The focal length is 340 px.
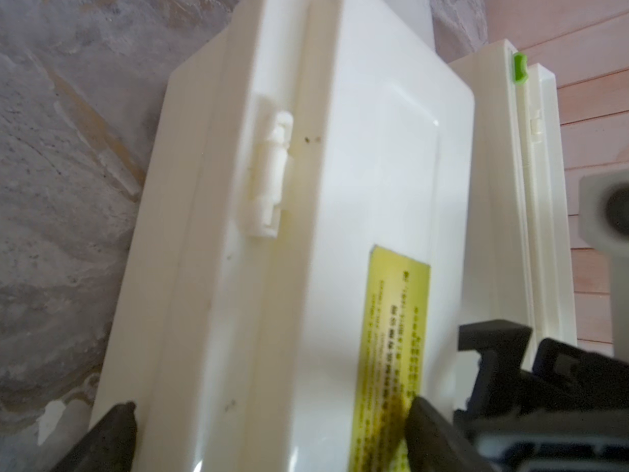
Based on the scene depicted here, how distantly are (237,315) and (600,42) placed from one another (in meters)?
0.698

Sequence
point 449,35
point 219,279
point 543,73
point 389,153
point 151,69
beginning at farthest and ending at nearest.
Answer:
1. point 449,35
2. point 543,73
3. point 151,69
4. point 389,153
5. point 219,279

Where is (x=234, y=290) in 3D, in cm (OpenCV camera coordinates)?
(-1.9, 1.2, 7.8)

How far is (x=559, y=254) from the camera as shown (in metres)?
0.357

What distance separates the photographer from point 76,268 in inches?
4.38

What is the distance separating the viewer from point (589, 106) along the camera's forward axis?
57.0cm

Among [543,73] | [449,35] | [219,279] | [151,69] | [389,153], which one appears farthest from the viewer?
[449,35]

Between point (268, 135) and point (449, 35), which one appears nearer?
point (268, 135)

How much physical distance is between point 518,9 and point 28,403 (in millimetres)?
756

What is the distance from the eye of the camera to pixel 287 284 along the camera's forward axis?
3.15 inches

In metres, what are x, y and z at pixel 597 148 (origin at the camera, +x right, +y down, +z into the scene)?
(0.417, -0.125, 0.573)

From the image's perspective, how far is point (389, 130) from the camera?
0.100 metres

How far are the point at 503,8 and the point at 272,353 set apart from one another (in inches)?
28.31

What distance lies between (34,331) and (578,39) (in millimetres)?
734

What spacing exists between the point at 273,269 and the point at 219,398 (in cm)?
2.9

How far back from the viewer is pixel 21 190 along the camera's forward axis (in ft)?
0.325

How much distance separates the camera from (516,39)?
60.1 centimetres

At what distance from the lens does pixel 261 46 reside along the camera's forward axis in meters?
0.084

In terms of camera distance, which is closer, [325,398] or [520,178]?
[325,398]

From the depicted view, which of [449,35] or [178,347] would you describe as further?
[449,35]

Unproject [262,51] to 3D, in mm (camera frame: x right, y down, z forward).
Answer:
(-14, -44, 84)

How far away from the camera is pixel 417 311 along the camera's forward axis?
0.107 meters

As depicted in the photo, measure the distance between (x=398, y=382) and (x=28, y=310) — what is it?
0.116m
